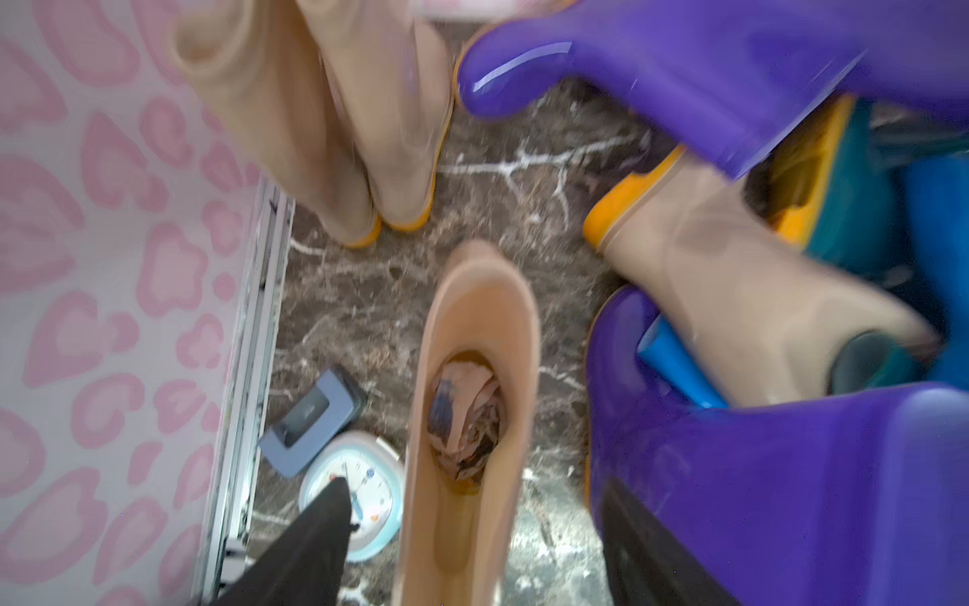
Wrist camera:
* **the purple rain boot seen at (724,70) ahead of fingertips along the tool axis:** 31 cm
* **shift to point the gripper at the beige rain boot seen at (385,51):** left by 5 cm, then up by 12 cm
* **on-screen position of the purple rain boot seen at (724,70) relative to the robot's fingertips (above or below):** above
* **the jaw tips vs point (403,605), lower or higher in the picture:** higher
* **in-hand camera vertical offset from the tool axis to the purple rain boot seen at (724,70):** up by 13 cm
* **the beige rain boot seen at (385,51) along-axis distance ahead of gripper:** 17 cm
